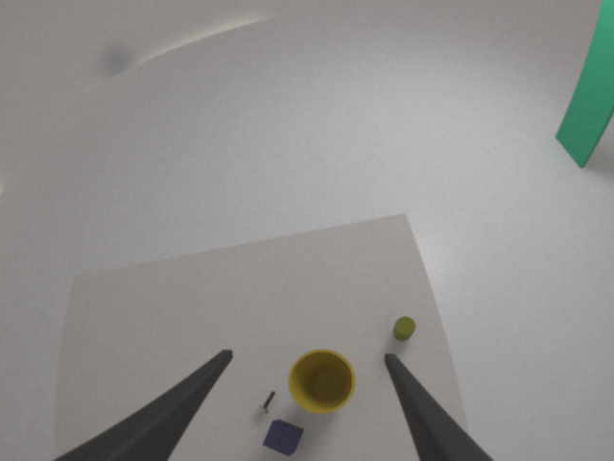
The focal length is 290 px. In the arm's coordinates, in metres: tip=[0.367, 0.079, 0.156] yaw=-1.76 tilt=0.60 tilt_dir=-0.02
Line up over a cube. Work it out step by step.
Cube: pixel (283, 437)
Spot straight below the gripper: (339, 384)
Error right in the image ≈ -0.059 m
Error up in the image ≈ -0.067 m
Image right, in the arm's axes = (cos(yaw), sin(yaw)) = (cos(-1.76), sin(-1.76)) = (-0.188, -0.982)
Image up, in the arm's axes = (-sin(yaw), cos(yaw)) = (0.982, -0.188)
Move = error right × image right + error up × image up = -0.059 × (-0.188, -0.982) + (-0.067) × (0.982, -0.188) = (-0.055, 0.071) m
Target = tip + move = (0.367, 0.079) + (-0.055, 0.071) = (0.312, 0.150) m
Length of the move = √((-0.055)² + 0.071²) = 0.090 m
Lined up to begin with (within 0.02 m)? 0.090 ≥ 0.02, so no
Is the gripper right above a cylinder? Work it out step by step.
Cylinder: pixel (404, 328)
Spot straight below the gripper: (339, 384)
Error right in the image ≈ 0.080 m
Error up in the image ≈ 0.062 m
Image right, in the arm's axes = (cos(yaw), sin(yaw)) = (cos(-1.76), sin(-1.76)) = (-0.188, -0.982)
Image up, in the arm's axes = (-sin(yaw), cos(yaw)) = (0.982, -0.188)
Move = error right × image right + error up × image up = 0.080 × (-0.188, -0.982) + 0.062 × (0.982, -0.188) = (0.046, -0.090) m
Target = tip + move = (0.367, 0.079) + (0.046, -0.090) = (0.413, -0.011) m
Length of the move = √(0.046² + (-0.090)²) = 0.101 m
Lined up (within 0.02 m)? 0.101 ≥ 0.02, so no
